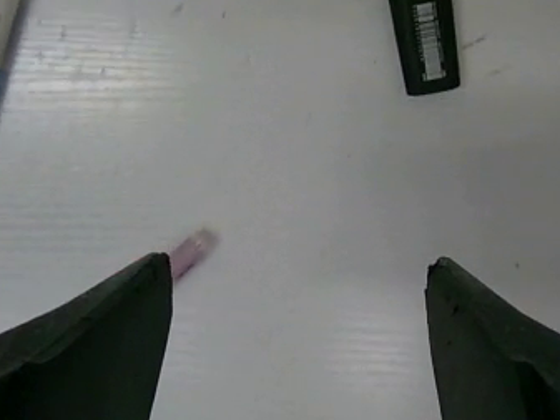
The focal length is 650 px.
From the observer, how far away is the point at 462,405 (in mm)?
108

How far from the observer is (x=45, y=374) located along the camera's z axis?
8.6cm

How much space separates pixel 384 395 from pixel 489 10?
18.9cm

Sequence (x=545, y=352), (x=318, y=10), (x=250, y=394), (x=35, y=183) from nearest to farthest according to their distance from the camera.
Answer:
(x=545, y=352) < (x=318, y=10) < (x=35, y=183) < (x=250, y=394)

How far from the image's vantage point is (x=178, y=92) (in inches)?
11.45

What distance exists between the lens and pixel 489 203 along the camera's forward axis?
298 mm

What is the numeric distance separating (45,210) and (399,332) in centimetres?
17.5

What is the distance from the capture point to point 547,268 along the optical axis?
0.999 ft

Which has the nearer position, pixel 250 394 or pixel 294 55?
pixel 294 55

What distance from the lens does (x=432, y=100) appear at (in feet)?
0.944

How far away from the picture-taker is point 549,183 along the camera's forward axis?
0.967 feet

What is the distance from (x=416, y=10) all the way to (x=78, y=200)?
0.564 ft

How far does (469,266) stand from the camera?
30.5cm

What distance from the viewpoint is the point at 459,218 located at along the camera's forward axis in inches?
11.81

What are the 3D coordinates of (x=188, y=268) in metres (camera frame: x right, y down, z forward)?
(-0.042, 0.027, 0.308)

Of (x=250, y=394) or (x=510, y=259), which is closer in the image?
(x=510, y=259)

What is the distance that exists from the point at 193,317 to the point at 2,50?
0.479 feet

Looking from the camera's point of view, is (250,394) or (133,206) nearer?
(133,206)

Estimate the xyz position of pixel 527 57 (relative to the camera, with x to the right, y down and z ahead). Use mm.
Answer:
(110, -68, 282)

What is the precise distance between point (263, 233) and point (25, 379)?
0.224 m

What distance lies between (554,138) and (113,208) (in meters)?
0.204

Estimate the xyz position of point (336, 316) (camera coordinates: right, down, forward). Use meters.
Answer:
(0.027, 0.051, 0.313)

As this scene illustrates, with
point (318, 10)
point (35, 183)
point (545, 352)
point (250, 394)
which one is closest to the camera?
point (545, 352)
